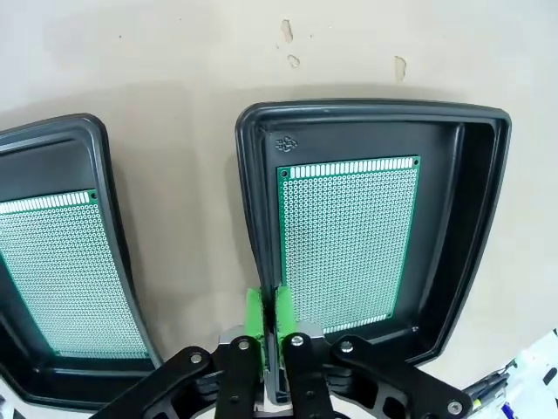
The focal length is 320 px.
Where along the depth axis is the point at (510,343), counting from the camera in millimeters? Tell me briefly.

I'd estimate 317 mm.

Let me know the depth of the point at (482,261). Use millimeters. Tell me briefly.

Approximately 213 mm.

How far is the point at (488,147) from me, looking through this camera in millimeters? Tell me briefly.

About 139 mm.

